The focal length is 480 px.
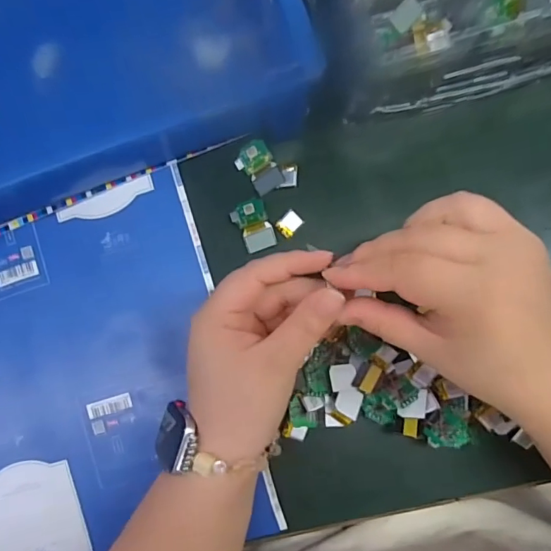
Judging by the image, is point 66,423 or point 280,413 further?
point 66,423

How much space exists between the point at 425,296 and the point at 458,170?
6.63 inches

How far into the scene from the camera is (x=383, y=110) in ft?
1.151

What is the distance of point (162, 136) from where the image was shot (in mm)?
367

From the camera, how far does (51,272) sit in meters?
0.358

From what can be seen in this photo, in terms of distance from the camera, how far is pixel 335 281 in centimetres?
26.0

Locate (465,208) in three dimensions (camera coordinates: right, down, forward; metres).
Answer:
(0.095, -0.032, 0.254)

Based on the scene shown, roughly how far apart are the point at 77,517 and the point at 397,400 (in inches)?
9.66

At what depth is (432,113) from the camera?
37.2 centimetres

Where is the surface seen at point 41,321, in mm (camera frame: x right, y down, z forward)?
(-180, 36, 355)

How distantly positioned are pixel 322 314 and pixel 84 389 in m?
0.203

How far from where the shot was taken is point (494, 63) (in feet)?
1.110

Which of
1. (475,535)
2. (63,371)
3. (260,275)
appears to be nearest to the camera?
(260,275)

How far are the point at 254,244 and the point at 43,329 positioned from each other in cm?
17.4

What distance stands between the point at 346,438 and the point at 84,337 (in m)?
0.214

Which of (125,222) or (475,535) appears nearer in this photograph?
(475,535)

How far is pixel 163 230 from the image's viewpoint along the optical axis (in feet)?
1.163

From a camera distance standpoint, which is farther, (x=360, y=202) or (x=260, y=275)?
(x=360, y=202)

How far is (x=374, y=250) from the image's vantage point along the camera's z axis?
0.849 ft

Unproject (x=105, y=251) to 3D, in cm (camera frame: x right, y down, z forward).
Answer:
(-12.8, -1.6, 35.5)

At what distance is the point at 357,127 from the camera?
373 millimetres

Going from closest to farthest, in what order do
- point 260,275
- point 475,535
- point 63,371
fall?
1. point 260,275
2. point 475,535
3. point 63,371

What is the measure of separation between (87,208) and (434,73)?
258 mm
